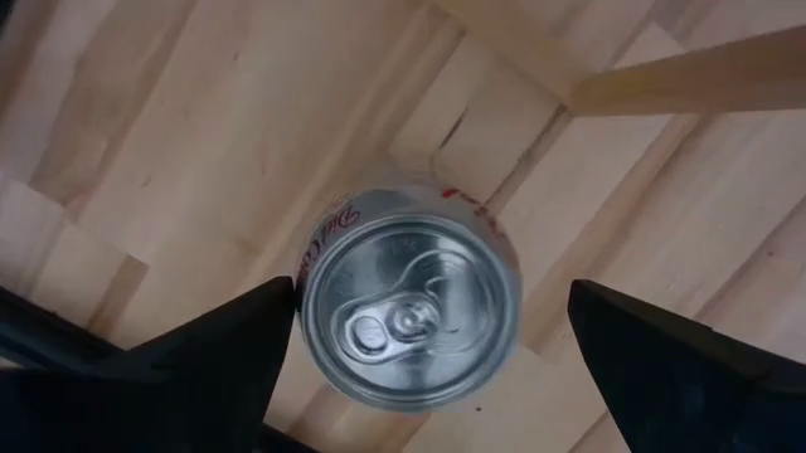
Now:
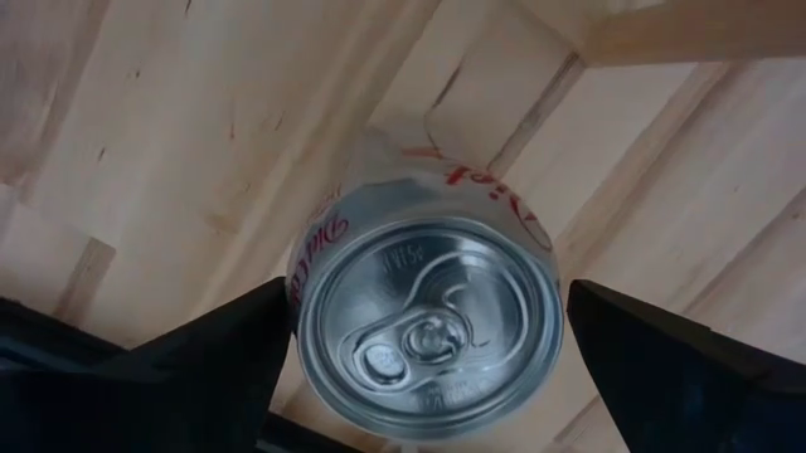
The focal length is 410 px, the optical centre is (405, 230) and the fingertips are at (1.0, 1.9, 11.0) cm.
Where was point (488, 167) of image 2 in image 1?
[487, 202]
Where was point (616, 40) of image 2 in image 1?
[597, 96]
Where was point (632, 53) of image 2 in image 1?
[611, 106]
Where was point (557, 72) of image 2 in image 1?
[548, 121]
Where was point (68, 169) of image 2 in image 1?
[116, 194]
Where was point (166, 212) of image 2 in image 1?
[198, 234]
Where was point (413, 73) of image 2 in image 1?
[422, 119]
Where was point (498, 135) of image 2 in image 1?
[496, 174]
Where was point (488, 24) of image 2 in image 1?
[487, 81]
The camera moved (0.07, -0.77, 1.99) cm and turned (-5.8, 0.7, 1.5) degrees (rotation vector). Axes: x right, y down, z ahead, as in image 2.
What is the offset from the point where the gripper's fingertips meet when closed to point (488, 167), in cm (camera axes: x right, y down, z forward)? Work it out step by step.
Match in image 1: (487, 202)
Lens distortion: small
With the camera's turn undone = (487, 202) rotated by (5.8, -0.7, -1.5) degrees = (481, 158)
Parallax in y = 158 - 167 = -9 px, too small to triangulate
Depth ~ 19.3 cm
Right of the camera = (x - centre x) * depth / focal length = (488 - 405) * 19.3 / 410 = 3.9 cm
Down from the camera = (y - centre y) * depth / focal length = (167 - 230) * 19.3 / 410 = -3.0 cm
Offset = (right, down, depth) - fingertips = (3.9, -3.0, 19.3) - (1.0, 1.9, 11.0) = (2.9, -4.9, 8.3) cm
Between the fingers? no
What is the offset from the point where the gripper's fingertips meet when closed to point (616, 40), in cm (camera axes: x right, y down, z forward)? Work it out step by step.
Match in image 1: (597, 96)
Lens distortion: small
With the camera's turn undone = (597, 96) rotated by (5.8, -0.7, -1.5) degrees = (594, 44)
Parallax in x = 594 - 616 = -22 px
Pixels from centre = 594 - 405 = 189 px
Depth = (focal length * move right - pixels from centre * move ahead) / parallax = (410 * 0.07 - 189 * 1.99) / (-22) = (28.7 - 376.11) / (-22) = -347.41 / (-22) = 15.8 cm
Right of the camera = (x - centre x) * depth / focal length = (616 - 405) * 15.8 / 410 = 8.1 cm
Down from the camera = (y - centre y) * depth / focal length = (40 - 230) * 15.8 / 410 = -7.3 cm
Offset = (right, down, depth) - fingertips = (8.1, -7.3, 15.8) - (1.0, 1.9, 11.0) = (7.1, -9.2, 4.8) cm
Between the fingers? no
